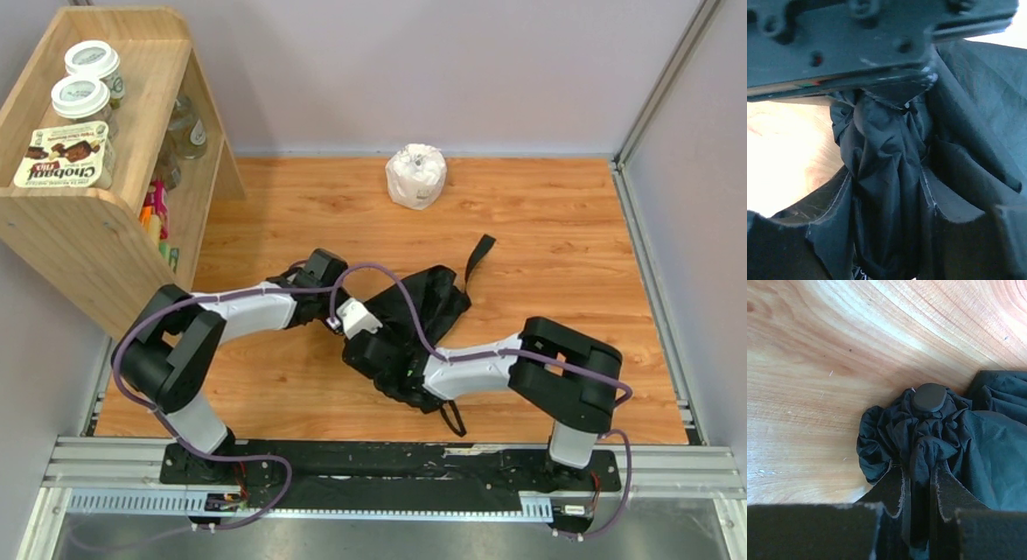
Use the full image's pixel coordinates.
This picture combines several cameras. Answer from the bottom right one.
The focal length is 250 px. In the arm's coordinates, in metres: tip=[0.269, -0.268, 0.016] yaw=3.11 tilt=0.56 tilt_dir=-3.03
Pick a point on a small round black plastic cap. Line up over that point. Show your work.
Small round black plastic cap: pixel (929, 397)
Spot straight below the gripper: (907, 435)
Error right in the image ≈ 0.005 m
Error up in the image ≈ 0.039 m
Image right, in the arm's axes = (cos(yaw), sin(yaw)) = (cos(3.11), sin(3.11)) = (-1.000, 0.032)
Image up, in the arm's axes = (-sin(yaw), cos(yaw)) = (-0.032, -1.000)
Move = error right * image right + error up * image up = 0.005 * (-1.000, 0.032) + 0.039 * (-0.032, -1.000) = (-0.006, -0.039) m
Target = tip + move = (0.269, -0.268) + (-0.006, -0.039) = (0.263, -0.307) m
Length of the move = sqrt((-0.006)^2 + (-0.039)^2) = 0.039 m
Already lined up (within 0.02 m)? 0.039 >= 0.02, so no
